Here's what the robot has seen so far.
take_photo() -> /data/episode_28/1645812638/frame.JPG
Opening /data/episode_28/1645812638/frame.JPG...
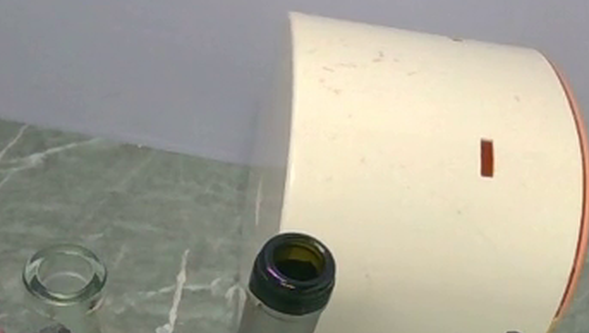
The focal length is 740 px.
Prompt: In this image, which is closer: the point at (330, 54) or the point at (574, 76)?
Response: the point at (330, 54)

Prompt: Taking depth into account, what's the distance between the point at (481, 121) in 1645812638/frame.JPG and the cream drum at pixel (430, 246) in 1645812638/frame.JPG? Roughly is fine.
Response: 3 in

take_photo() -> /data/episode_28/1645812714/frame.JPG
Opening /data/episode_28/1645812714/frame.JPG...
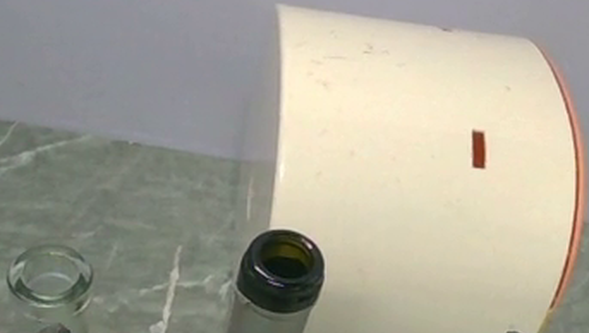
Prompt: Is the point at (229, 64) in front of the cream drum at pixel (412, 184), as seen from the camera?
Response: no

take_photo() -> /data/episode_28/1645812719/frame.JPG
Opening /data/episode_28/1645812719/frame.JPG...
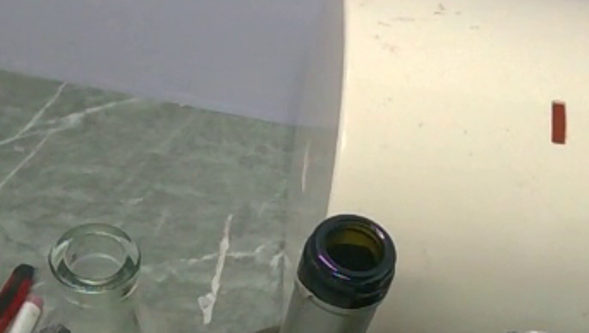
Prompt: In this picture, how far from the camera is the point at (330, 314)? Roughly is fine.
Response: 9 in

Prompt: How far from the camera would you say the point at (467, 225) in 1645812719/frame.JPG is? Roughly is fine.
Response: 14 in

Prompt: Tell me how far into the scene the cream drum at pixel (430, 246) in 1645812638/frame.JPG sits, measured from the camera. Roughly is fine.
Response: 15 in

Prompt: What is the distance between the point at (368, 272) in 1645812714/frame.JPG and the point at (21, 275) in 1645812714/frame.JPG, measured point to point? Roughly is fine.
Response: 7 in

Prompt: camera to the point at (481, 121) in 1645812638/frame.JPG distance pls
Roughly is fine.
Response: 16 in

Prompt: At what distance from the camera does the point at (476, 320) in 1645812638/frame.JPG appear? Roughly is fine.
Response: 16 in

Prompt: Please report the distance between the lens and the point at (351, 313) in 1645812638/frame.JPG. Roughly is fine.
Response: 16 in

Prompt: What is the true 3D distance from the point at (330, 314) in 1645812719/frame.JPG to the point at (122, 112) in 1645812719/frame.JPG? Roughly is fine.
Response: 19 in

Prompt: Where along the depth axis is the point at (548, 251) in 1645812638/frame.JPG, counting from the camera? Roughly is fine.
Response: 16 in

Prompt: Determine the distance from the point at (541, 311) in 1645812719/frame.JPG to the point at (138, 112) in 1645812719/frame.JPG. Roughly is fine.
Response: 16 in

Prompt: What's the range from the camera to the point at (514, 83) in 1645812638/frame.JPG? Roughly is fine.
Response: 17 in

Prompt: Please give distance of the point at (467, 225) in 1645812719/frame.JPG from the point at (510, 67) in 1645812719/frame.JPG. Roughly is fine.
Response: 3 in

